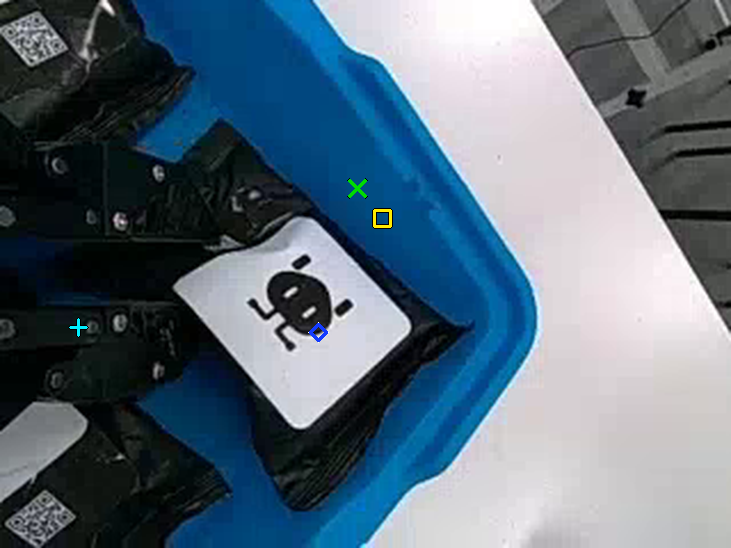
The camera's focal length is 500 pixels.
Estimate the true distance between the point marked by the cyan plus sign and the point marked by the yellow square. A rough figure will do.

Close to 4 in.

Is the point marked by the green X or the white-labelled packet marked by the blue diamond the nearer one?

It looks like the white-labelled packet marked by the blue diamond is nearer.

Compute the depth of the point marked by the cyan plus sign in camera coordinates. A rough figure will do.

Estimated at 5 in.

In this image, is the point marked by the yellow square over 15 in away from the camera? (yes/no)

no

